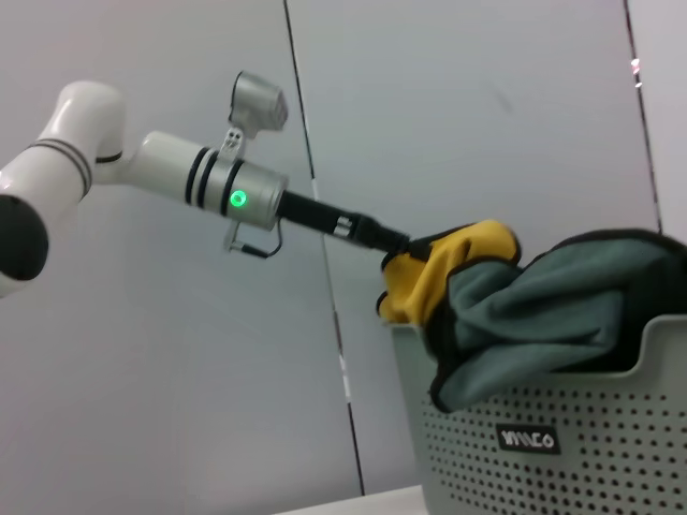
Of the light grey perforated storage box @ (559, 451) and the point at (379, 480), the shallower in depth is the light grey perforated storage box @ (559, 451).
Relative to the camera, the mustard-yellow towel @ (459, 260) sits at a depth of 0.562 m.
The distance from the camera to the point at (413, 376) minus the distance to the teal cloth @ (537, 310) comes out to 0.135 m.
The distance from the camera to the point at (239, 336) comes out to 0.743 m.
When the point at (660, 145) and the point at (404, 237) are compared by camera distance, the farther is the point at (660, 145).
